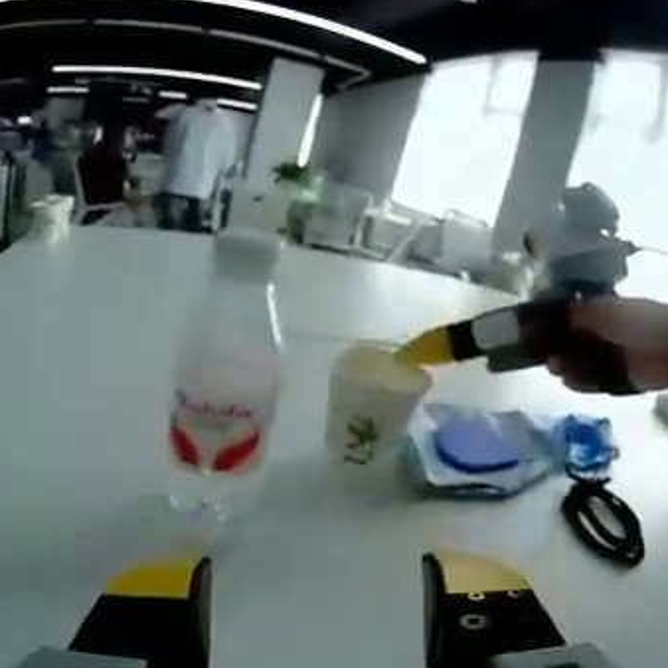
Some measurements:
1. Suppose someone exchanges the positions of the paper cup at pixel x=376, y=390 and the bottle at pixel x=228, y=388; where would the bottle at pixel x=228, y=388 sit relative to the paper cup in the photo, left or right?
right
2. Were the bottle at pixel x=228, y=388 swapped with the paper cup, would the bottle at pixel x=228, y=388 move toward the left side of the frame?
no
